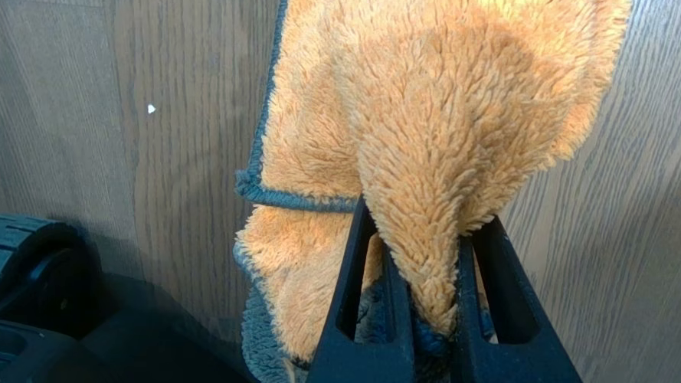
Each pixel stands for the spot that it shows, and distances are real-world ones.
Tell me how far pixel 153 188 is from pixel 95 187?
0.193 feet

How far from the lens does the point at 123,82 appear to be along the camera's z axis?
17.61 inches

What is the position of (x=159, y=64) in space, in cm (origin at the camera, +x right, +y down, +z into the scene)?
(-15.2, -10.7, 43.3)

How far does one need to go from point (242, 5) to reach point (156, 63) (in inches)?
3.64

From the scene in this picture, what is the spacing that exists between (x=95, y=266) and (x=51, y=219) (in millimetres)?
63

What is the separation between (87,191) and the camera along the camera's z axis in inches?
19.74

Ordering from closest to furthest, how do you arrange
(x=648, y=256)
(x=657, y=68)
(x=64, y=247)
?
(x=657, y=68)
(x=648, y=256)
(x=64, y=247)

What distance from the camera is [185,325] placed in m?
0.549

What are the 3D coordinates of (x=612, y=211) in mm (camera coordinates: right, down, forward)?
(242, 18, 419)

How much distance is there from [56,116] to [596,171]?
0.486 metres

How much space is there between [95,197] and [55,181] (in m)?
0.040

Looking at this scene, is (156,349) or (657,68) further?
(156,349)

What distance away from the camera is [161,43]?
424 mm

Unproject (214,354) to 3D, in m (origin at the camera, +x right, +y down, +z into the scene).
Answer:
(-0.140, 0.183, 0.557)

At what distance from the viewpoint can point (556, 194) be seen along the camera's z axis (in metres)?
0.421

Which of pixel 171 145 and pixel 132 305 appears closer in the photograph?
pixel 171 145

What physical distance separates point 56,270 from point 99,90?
6.88 inches

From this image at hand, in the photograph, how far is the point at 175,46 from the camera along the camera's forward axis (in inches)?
16.67

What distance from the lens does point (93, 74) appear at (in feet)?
1.474

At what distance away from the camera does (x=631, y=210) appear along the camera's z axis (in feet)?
1.366

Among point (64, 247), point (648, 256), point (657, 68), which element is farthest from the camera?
point (64, 247)

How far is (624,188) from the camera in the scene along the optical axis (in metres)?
0.410

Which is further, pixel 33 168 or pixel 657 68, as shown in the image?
pixel 33 168
